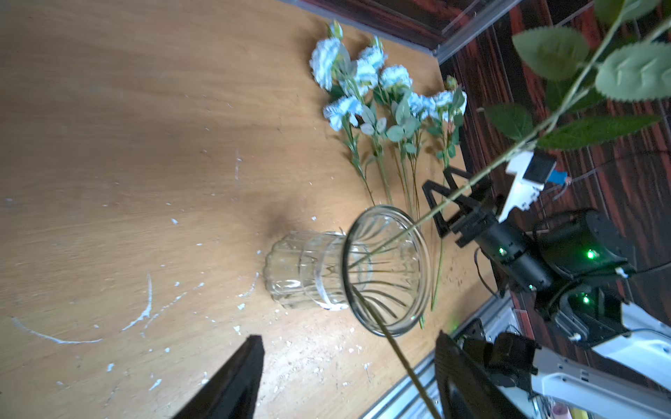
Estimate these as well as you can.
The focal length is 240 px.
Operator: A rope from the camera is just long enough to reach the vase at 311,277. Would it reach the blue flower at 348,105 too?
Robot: no
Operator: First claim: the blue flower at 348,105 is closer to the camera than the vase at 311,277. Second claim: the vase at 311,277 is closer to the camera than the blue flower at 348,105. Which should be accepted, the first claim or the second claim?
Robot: the second claim
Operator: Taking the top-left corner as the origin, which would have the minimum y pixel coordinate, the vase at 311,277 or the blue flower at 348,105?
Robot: the blue flower
